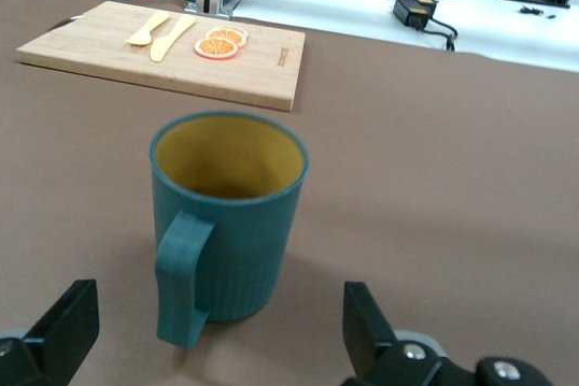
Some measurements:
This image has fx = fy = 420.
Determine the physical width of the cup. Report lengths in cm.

6.9 centimetres

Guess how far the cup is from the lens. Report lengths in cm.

25.5 centimetres

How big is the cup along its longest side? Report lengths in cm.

11.7 centimetres

